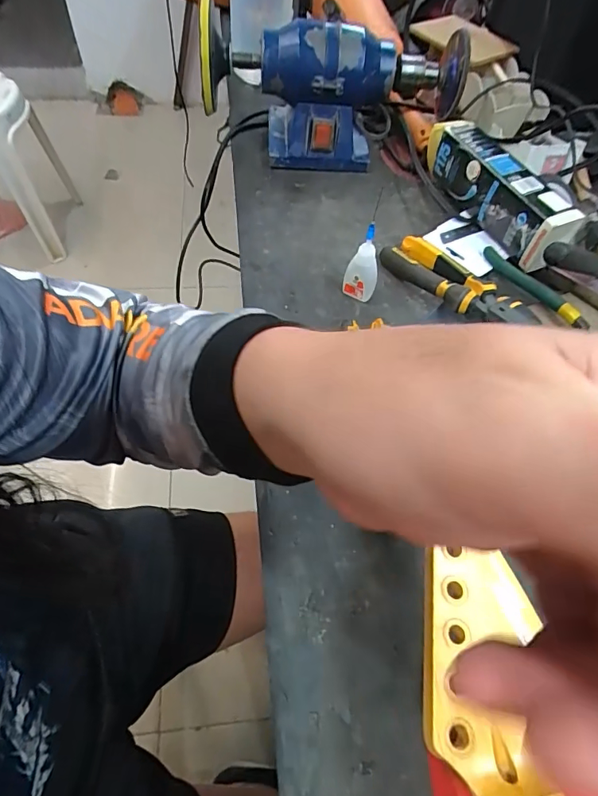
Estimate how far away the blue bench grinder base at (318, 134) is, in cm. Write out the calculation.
Edges: (268, 138), (367, 141)
Real size ≈ 13.5 cm
Size in pixels = √((367 − 268)² + (141 − 138)²) = 99 px
Focal length ≈ 450 px
Distance = focal length × real size / size in pixels = 450 × 13.5 / 99 = 61.4 cm
